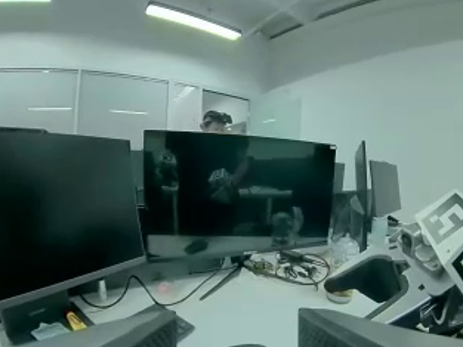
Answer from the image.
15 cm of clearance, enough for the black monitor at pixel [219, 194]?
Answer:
no
